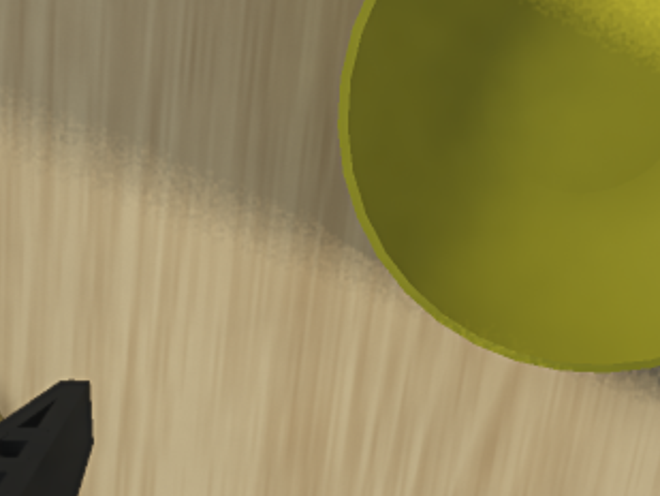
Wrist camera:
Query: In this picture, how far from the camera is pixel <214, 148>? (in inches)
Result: approximately 13.4 inches
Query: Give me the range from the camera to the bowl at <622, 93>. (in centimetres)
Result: approximately 33.0 centimetres
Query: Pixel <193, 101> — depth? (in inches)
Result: approximately 13.2 inches
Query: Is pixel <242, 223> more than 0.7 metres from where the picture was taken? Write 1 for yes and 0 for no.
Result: 0
